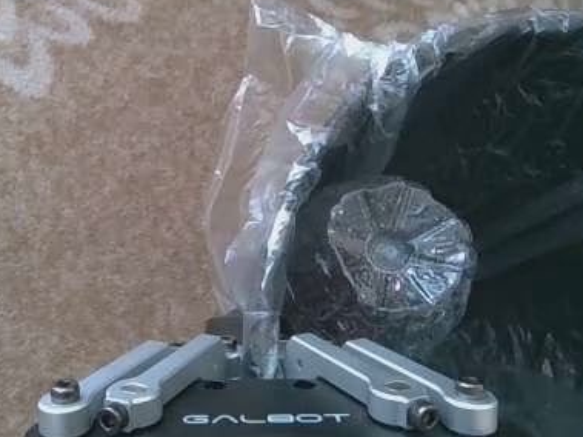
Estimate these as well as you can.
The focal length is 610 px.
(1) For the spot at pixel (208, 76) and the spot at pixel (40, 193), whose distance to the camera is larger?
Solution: the spot at pixel (208, 76)
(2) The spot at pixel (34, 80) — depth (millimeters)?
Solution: 428 mm
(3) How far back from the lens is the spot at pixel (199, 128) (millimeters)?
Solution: 465 mm
